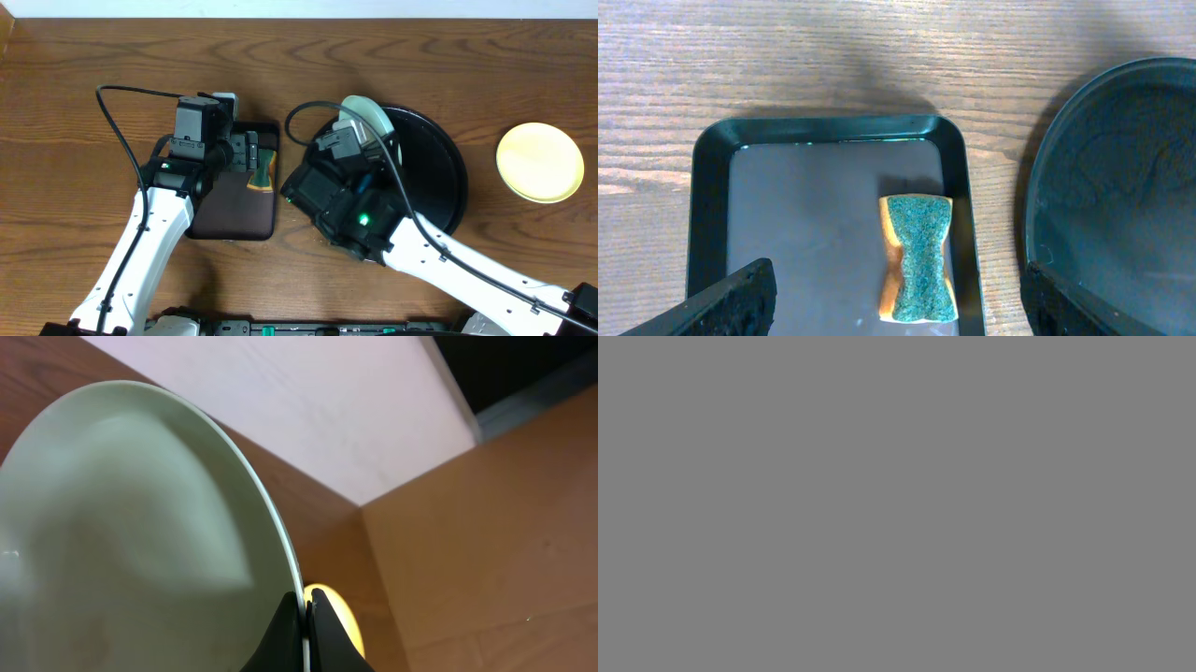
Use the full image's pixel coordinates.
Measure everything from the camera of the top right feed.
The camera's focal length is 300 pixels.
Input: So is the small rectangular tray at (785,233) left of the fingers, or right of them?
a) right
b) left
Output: b)
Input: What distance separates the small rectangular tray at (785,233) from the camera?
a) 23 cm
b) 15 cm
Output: a)
